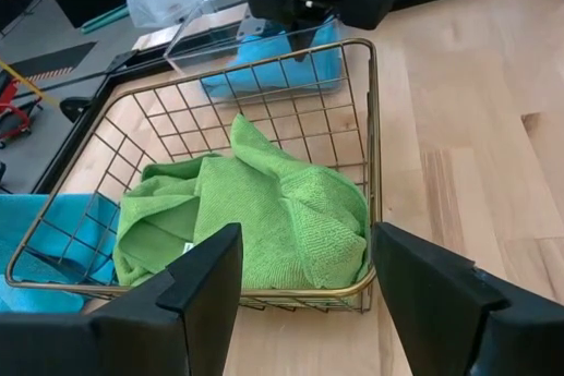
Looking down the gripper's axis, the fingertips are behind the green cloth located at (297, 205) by 13 centimeters.
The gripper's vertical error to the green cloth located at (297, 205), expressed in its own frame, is 4 centimeters down.
